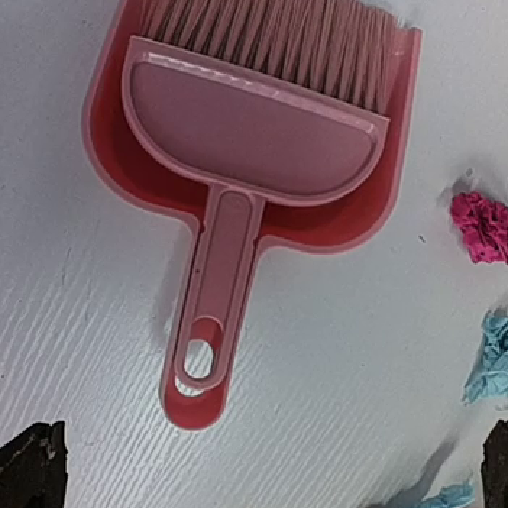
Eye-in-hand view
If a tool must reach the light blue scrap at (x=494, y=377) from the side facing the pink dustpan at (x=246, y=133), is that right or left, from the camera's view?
Left
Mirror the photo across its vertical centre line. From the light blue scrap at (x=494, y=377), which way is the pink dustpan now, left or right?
Right
